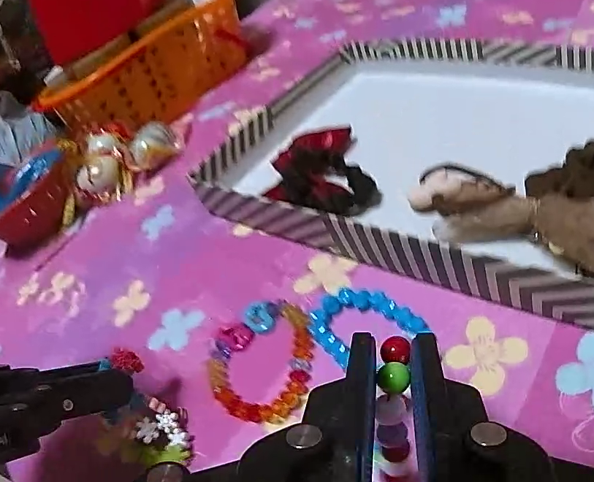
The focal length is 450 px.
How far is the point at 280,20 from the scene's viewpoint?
2.302 feet

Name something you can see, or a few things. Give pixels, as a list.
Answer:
- multicoloured round-bead bracelet (394, 376)

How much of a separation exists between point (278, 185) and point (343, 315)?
126 millimetres

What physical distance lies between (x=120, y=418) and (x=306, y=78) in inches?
12.79

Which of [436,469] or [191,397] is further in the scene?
[191,397]

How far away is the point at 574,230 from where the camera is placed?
0.173 meters

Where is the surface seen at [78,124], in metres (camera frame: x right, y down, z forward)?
(-0.288, -0.145, 0.522)

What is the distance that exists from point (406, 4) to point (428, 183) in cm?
48.1

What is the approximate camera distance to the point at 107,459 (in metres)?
0.227

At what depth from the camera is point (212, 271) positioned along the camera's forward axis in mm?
310

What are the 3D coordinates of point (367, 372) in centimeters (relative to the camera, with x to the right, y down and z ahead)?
(1.5, 3.0, 9.9)

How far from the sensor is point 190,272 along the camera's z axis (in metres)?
0.320

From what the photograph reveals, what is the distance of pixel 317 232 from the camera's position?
0.264 meters

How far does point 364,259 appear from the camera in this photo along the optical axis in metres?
0.253

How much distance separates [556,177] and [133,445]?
0.927 feet

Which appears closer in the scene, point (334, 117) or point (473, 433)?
point (473, 433)

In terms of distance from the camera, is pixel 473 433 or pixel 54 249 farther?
pixel 54 249

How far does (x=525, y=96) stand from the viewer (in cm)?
31.3
